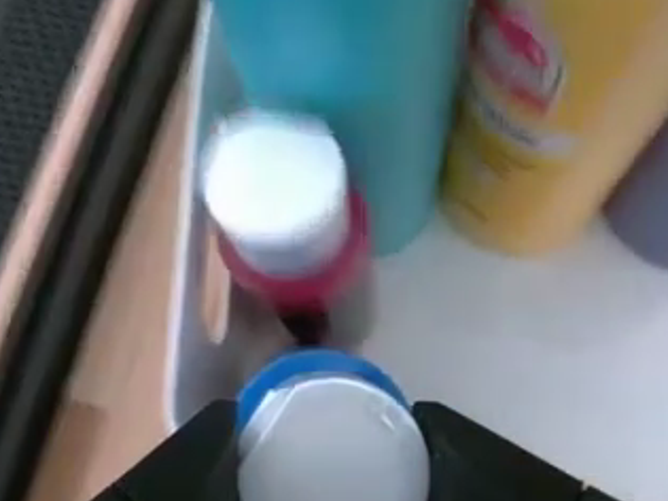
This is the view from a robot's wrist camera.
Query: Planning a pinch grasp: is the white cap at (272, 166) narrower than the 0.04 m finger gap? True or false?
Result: true
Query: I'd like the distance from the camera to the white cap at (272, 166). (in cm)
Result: 11.0
